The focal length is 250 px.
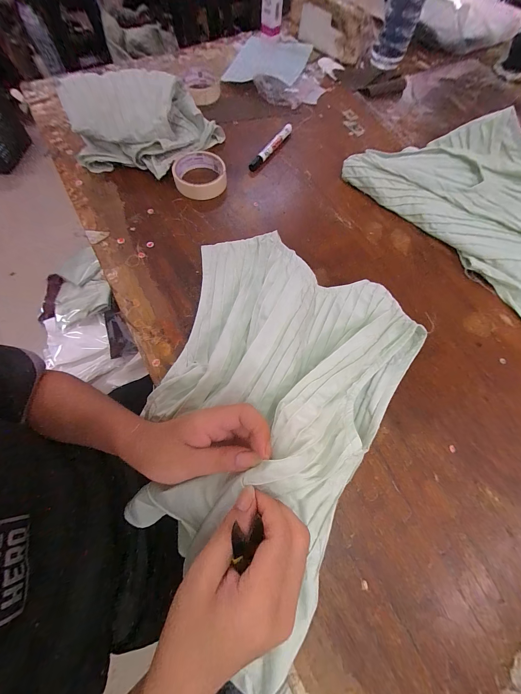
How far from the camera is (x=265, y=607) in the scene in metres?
0.140

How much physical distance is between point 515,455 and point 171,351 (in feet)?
1.452

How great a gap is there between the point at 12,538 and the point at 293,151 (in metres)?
0.671

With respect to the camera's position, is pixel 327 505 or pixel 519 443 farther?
pixel 519 443

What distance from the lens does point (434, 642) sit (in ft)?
0.763

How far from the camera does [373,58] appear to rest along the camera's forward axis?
1.923ft

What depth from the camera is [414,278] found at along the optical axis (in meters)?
0.388

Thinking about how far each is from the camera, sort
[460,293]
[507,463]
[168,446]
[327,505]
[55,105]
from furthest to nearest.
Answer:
[55,105] > [460,293] > [507,463] > [327,505] > [168,446]

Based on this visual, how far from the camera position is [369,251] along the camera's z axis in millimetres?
404

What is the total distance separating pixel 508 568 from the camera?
25.6 centimetres

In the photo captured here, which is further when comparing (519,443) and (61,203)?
(61,203)

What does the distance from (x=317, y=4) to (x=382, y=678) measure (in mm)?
1109

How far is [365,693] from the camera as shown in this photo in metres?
0.219

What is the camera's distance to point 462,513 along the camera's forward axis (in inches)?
10.73

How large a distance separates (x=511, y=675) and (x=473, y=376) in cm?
28.9

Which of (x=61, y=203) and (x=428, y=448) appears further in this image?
(x=61, y=203)

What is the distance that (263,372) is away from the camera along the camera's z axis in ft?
0.933

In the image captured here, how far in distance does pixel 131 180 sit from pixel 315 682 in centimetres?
68.6

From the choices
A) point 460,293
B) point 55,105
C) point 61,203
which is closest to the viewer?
point 460,293

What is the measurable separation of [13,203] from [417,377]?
6.508ft

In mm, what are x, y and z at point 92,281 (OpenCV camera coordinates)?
(-729, -285, 1069)

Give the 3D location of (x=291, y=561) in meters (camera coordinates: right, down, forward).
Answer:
(0.021, 0.143, 0.164)

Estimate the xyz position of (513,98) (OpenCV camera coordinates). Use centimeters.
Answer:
(57.6, -56.6, 55.9)
